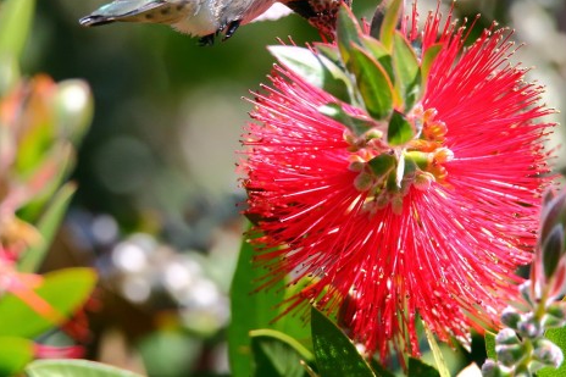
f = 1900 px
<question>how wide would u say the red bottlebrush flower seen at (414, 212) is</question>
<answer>2.9 inches</answer>
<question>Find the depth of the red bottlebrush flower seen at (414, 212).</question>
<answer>17.0 inches</answer>
